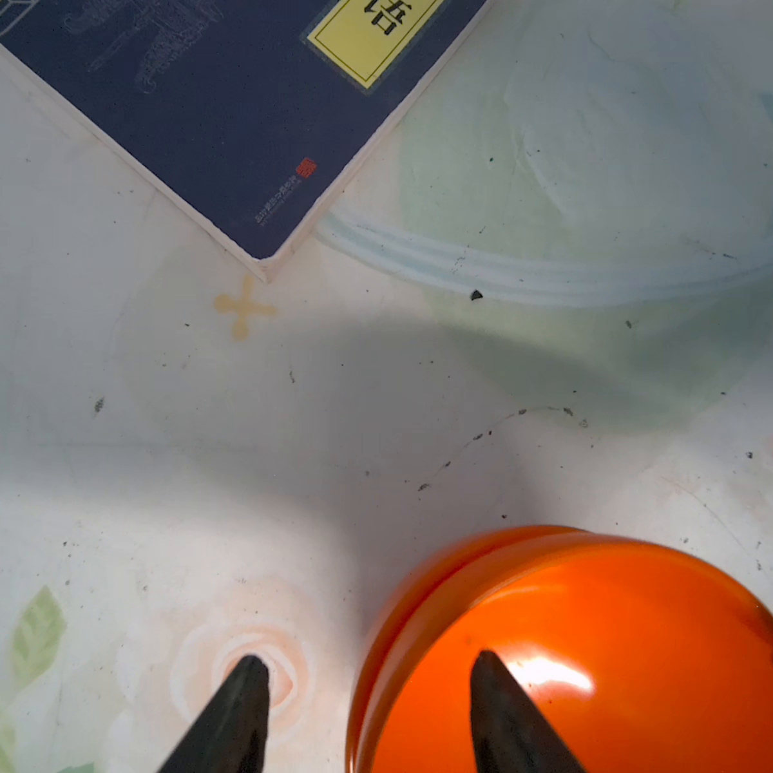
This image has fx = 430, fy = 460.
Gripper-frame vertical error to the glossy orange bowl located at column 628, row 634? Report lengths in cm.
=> down 2.9 cm
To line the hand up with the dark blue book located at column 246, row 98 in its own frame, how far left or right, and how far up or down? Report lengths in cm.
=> left 4.5 cm / up 11.1 cm
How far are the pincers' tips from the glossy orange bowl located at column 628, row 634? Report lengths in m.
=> 0.088 m
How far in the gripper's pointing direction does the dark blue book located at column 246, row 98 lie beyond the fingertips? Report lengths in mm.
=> 128 mm
